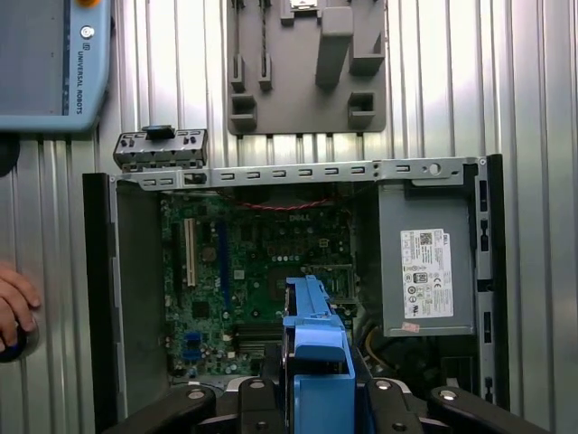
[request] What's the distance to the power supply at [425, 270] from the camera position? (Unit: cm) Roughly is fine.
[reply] 31 centimeters.
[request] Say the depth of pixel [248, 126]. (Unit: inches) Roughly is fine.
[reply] About 18 inches.
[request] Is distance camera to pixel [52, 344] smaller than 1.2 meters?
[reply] Yes.
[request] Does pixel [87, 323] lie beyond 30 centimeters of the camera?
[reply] Yes.
